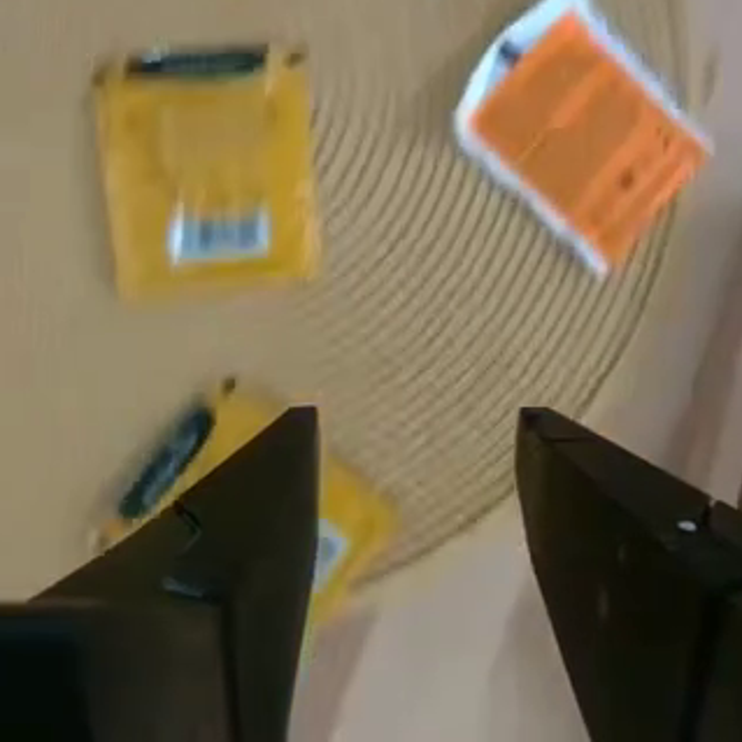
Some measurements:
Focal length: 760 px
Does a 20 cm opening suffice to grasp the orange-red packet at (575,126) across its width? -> yes
